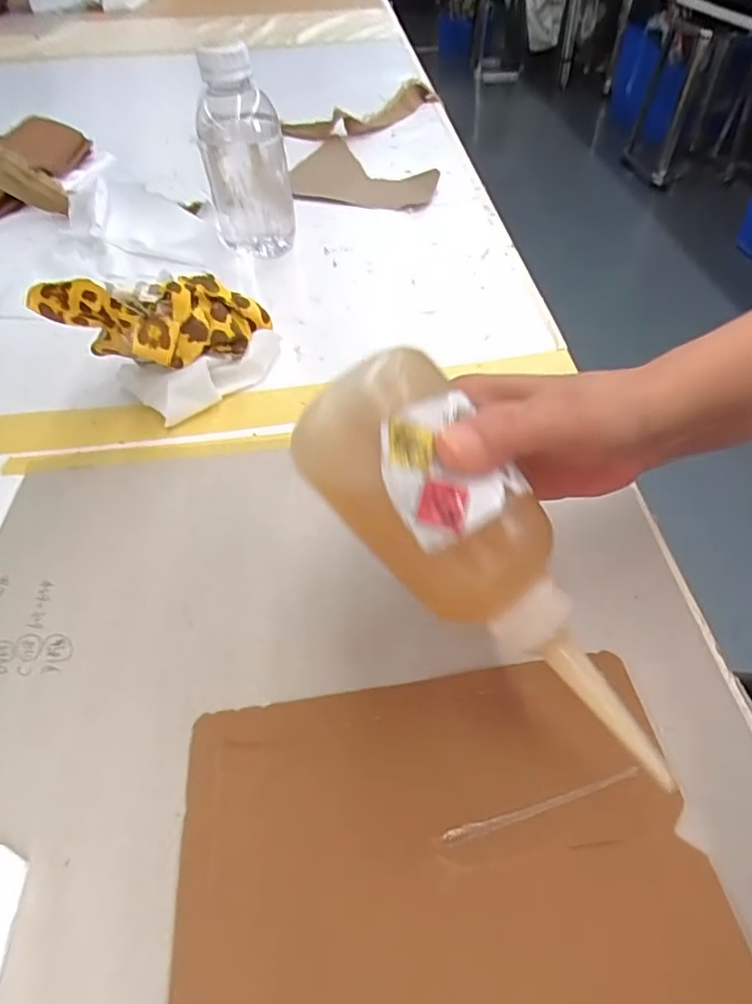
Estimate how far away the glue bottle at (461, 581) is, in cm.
21.8
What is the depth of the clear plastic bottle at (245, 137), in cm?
51.8
